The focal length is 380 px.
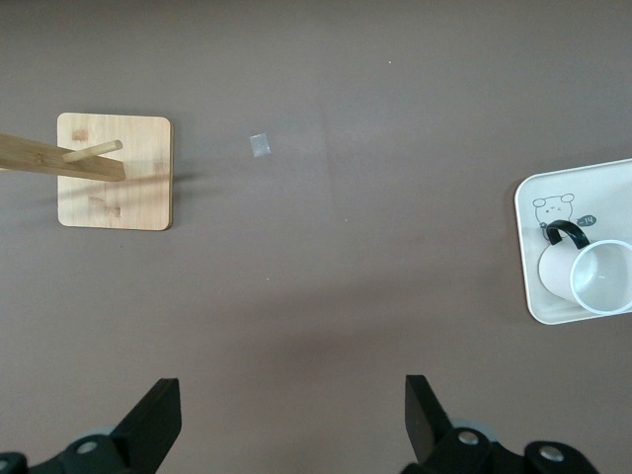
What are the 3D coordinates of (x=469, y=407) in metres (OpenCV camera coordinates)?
(0.226, 0.250, 0.571)

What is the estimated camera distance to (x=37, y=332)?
0.571 meters

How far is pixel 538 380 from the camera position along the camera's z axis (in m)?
0.567

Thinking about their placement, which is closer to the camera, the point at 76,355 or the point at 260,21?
the point at 260,21

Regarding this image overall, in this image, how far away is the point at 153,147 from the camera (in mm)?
537

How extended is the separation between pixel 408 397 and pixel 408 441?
0.508m

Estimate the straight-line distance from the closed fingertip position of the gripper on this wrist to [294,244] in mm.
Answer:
397

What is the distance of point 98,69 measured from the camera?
540 millimetres

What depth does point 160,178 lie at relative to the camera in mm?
540

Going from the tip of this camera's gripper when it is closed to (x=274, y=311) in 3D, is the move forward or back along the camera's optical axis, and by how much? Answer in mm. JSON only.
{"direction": "forward", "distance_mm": 400}

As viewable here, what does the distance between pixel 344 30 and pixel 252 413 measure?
1.883 ft

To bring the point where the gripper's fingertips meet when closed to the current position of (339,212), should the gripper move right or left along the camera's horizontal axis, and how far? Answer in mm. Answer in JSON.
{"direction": "right", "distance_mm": 39}

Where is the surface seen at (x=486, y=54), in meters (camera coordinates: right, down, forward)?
(0.235, -0.262, 0.533)

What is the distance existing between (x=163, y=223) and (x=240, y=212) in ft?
0.363

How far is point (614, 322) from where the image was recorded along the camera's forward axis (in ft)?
1.835

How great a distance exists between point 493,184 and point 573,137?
0.130 metres

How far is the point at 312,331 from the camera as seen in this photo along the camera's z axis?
1.855 ft

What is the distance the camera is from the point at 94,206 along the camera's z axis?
54.4cm

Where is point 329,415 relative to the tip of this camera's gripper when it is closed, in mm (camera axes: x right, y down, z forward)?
(26, 200, 410)

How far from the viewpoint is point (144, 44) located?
53.7 centimetres

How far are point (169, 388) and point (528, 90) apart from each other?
593mm

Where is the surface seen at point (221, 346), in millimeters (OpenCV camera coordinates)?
(-145, 156, 569)

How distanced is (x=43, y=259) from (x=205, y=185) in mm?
268
